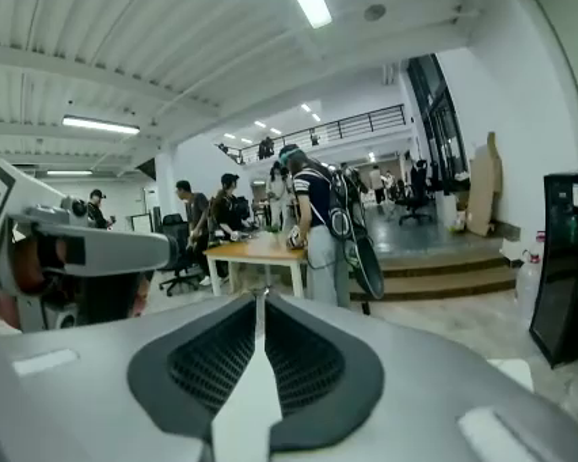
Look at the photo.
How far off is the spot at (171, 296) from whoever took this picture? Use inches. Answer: roughly 105.8 inches
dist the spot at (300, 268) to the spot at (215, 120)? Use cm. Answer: roughly 298.6 centimetres
